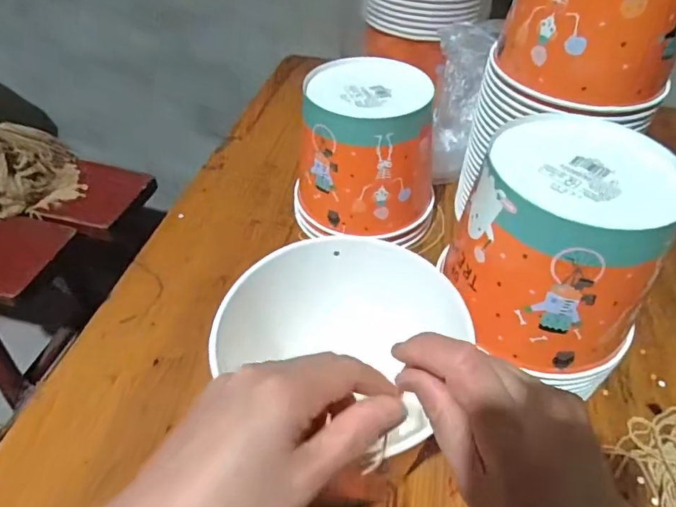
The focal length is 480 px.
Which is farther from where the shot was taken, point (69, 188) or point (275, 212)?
point (69, 188)

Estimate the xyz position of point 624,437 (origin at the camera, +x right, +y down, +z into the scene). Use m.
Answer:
(0.236, 0.152, 0.390)

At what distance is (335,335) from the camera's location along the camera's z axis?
0.324 metres

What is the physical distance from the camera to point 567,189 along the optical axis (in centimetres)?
30.7

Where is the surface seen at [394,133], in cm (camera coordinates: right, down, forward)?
(5.3, -11.2, 44.4)

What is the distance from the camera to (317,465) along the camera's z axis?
0.212m

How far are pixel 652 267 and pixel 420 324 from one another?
0.151 meters

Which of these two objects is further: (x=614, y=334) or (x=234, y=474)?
(x=614, y=334)

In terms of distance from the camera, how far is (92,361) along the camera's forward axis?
17.13 inches

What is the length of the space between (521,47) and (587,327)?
0.803 ft

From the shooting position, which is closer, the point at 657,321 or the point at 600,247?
the point at 600,247

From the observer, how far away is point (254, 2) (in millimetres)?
875

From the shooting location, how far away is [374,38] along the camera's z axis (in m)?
0.666

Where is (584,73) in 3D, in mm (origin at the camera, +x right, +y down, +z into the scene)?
(200, -146, 377)

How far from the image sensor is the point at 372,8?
647 mm

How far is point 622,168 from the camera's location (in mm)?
322

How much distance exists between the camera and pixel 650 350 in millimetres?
449

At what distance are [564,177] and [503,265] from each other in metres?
0.073

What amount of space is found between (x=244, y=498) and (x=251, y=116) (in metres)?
0.608

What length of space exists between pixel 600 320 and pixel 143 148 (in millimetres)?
918

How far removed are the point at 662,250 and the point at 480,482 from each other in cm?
18.6

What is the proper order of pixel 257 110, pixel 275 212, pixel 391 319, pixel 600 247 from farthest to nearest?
1. pixel 257 110
2. pixel 275 212
3. pixel 391 319
4. pixel 600 247

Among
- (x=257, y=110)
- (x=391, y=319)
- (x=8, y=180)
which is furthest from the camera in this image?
(x=8, y=180)
